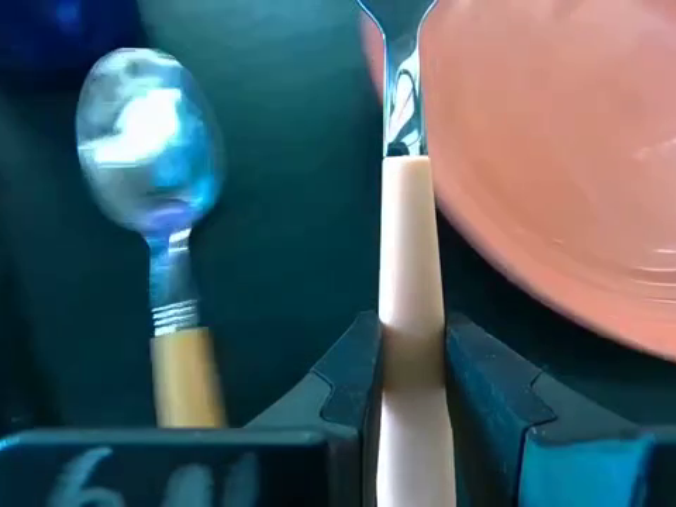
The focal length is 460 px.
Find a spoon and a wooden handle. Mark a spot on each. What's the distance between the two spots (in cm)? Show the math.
Spoon: at (144, 124), depth ≈ 15.1 cm
Wooden handle: at (185, 375), depth ≈ 13.6 cm
Difference across the image ≈ 8.2 cm
Depth difference = 15.1 - 13.6 = 1.5 cm
Straight-line distance = √(difference across the image² + depth difference²) = √(8.2² + 1.5²) = 8.3 cm
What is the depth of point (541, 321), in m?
0.170
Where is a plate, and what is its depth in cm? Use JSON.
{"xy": [623, 111], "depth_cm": 20.2}
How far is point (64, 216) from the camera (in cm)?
15.4
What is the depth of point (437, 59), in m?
0.184
